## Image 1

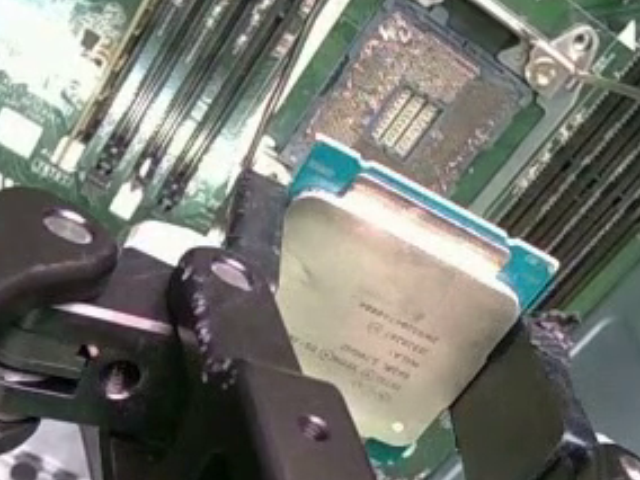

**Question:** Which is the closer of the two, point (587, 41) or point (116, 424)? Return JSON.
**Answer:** {"answer": "point (116, 424)"}

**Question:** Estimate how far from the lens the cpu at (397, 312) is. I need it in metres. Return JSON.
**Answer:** {"answer_m": 0.146}

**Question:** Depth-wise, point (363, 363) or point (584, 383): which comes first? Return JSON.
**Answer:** {"answer": "point (363, 363)"}

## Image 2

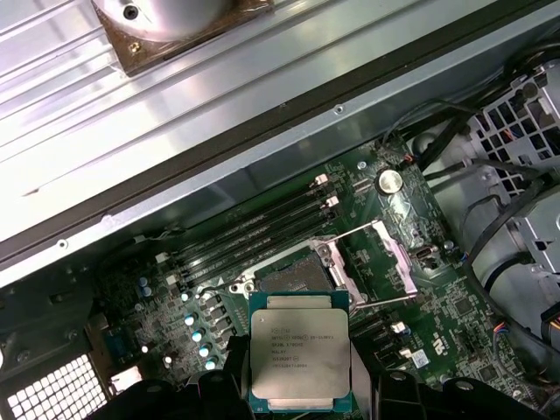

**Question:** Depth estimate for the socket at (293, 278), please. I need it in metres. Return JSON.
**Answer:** {"answer_m": 0.294}

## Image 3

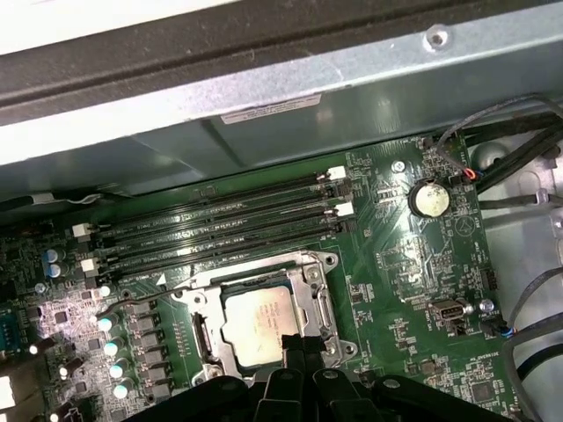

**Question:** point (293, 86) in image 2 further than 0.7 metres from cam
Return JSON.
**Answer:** {"answer": false}

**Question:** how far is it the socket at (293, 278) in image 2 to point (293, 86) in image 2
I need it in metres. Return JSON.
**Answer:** {"answer_m": 0.174}

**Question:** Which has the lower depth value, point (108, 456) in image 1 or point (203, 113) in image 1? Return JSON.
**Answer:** {"answer": "point (108, 456) in image 1"}

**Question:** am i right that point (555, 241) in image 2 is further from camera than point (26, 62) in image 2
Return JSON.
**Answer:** {"answer": false}

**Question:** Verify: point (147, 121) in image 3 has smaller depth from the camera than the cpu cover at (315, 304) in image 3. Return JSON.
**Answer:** {"answer": true}

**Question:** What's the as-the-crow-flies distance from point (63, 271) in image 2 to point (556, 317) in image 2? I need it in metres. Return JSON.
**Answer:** {"answer_m": 0.355}

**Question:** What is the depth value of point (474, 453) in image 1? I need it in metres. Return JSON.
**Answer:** {"answer_m": 0.143}

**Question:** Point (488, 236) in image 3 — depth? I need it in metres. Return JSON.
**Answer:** {"answer_m": 0.225}

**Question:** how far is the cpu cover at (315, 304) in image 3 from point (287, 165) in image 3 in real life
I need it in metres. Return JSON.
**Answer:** {"answer_m": 0.084}

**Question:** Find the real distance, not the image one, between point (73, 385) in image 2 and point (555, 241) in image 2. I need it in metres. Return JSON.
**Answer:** {"answer_m": 0.330}

